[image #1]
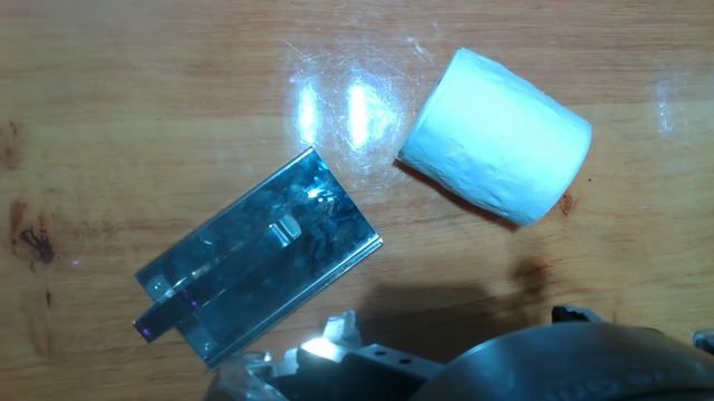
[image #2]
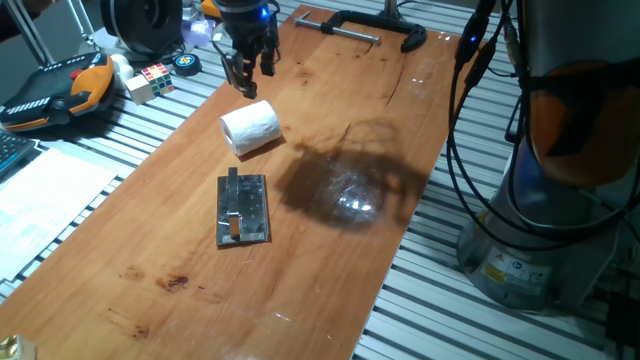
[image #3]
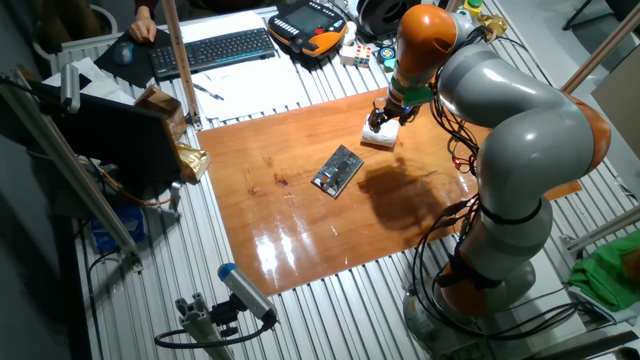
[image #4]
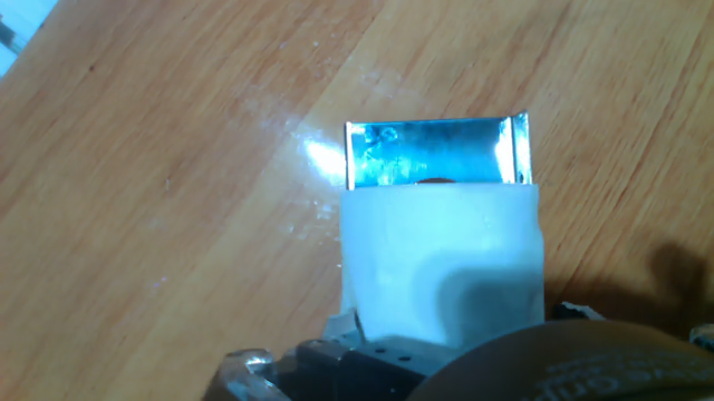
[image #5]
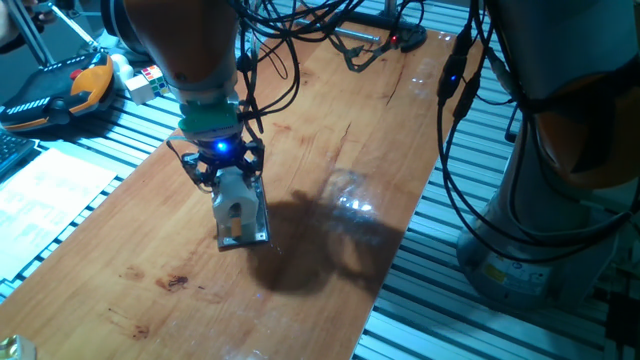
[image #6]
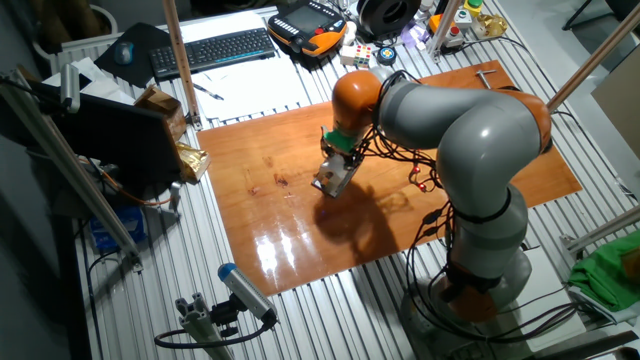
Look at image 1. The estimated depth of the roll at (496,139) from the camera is 0.34 m.
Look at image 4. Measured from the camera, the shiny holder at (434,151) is 0.29 m away.
